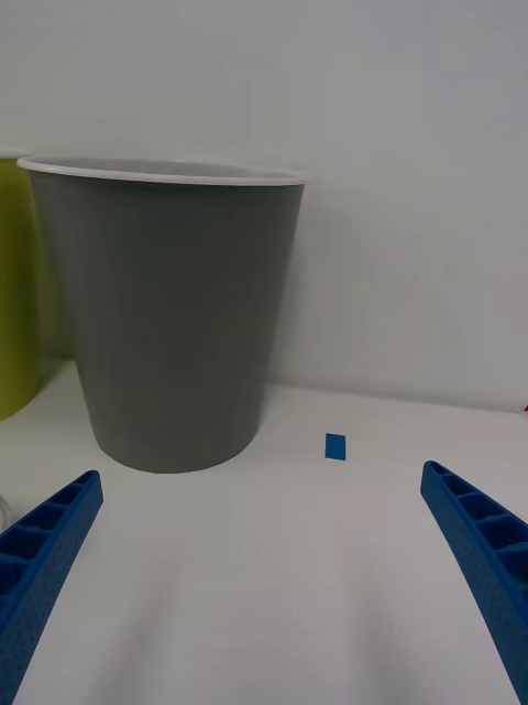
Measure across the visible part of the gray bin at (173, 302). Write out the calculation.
Actual size ≈ 27.9 cm
Opposite edges: (141, 468), (162, 162)
Size in the image = √((162 - 141)² + (468 - 162)²) = 307 px
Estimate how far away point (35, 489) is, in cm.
32.8
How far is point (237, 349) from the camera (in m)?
0.32
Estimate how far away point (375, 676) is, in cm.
22.8
